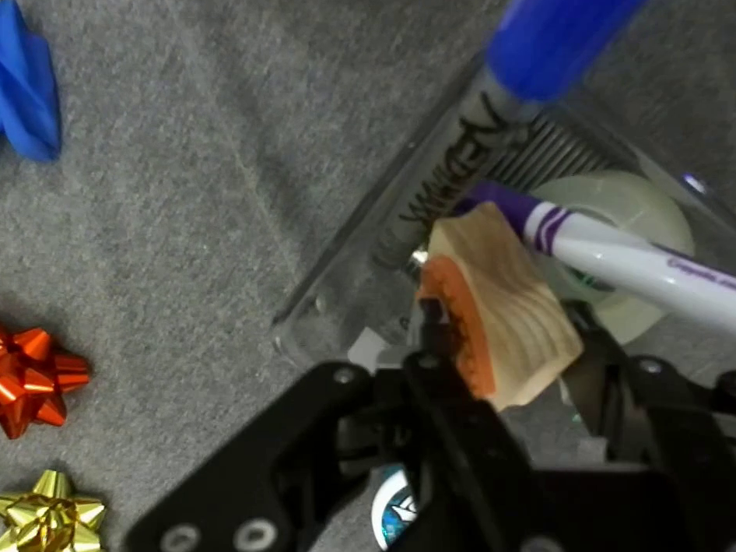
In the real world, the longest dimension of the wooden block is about 1.9 in.
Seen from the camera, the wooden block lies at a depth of 5.3 in.
